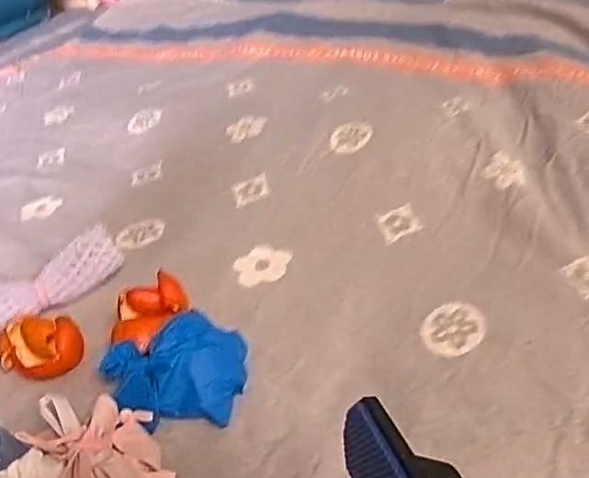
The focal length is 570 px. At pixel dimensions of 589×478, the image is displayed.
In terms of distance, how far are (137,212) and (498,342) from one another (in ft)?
1.164

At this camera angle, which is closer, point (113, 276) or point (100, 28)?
point (113, 276)

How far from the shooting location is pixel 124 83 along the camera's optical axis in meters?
0.811

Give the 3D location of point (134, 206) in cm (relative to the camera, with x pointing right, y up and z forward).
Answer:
(-15.8, 3.3, 54.7)

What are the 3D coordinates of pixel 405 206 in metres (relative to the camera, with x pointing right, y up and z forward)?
(0.096, 0.028, 0.477)

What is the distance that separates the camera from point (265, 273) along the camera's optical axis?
17.21 inches

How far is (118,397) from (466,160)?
367 mm

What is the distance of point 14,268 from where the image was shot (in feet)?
1.579

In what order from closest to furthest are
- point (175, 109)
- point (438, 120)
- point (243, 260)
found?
1. point (243, 260)
2. point (438, 120)
3. point (175, 109)

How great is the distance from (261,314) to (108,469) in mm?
176

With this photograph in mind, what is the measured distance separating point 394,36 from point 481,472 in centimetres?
64.4

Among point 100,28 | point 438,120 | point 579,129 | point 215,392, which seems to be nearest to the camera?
point 215,392

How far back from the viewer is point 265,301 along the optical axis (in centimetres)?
41.3

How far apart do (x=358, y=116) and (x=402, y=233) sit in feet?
0.631

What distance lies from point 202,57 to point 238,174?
1.202 feet

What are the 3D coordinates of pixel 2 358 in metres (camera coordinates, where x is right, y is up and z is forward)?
(-0.206, -0.086, 0.359)

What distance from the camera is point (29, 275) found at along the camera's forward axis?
470mm

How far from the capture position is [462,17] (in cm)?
78.4

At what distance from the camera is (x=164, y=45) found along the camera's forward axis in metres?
0.916

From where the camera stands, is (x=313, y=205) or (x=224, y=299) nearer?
(x=224, y=299)

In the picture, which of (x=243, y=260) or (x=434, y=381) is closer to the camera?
(x=434, y=381)

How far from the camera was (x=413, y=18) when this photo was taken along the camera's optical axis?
2.620 ft

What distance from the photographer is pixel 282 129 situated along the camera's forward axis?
609 millimetres
